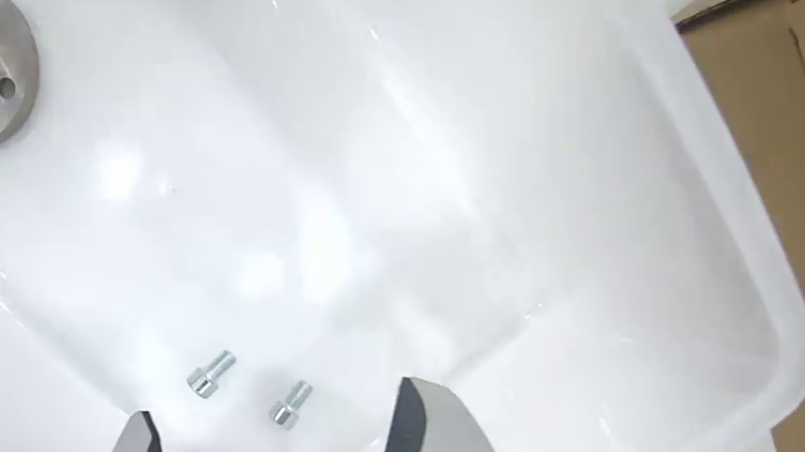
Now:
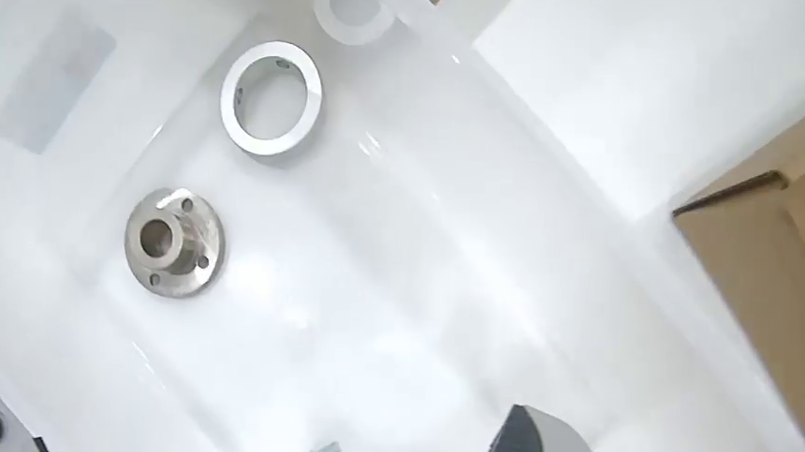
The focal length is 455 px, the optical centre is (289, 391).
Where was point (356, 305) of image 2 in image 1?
[238, 154]
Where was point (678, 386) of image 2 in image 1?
[619, 256]
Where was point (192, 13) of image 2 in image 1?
out of view
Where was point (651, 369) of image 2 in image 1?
[593, 235]
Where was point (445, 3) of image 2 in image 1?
out of view
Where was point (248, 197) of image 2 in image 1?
out of view
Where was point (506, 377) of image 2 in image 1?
[431, 250]
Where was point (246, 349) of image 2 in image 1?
[90, 223]
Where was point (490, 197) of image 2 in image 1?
out of view
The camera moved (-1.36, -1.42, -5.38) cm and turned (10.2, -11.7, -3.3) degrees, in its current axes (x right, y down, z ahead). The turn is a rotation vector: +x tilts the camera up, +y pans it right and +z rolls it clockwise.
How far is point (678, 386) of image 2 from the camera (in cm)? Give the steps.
In image 1: (619, 256)
Lens distortion: too large to triangulate
Estimated depth ~ 20.8 cm
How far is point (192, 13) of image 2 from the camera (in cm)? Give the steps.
In image 1: out of view, so can't triangulate
Estimated depth ~ 22.0 cm
